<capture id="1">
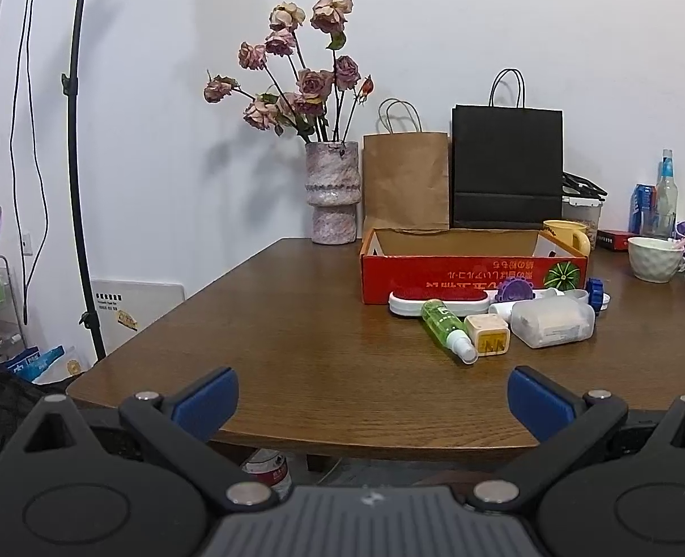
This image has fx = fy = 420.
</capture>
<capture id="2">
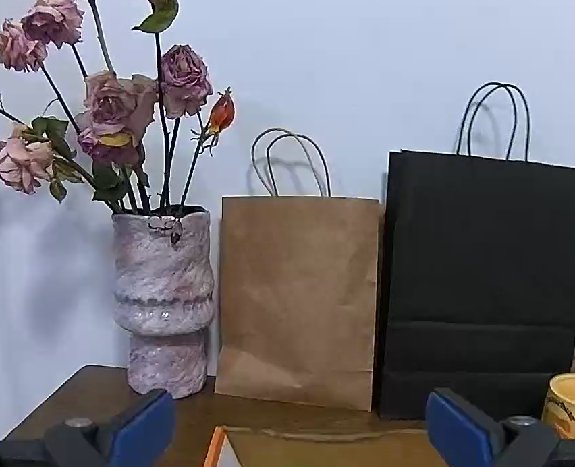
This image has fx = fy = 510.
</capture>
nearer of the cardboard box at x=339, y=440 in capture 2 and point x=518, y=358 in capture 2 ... the cardboard box at x=339, y=440 in capture 2
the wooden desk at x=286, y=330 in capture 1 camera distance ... 0.525 m
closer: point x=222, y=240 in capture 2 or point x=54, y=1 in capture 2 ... point x=54, y=1 in capture 2
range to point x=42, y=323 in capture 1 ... 1.455 m
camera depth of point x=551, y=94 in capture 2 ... 0.638 m
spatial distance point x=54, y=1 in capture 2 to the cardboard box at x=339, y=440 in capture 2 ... 0.508 m
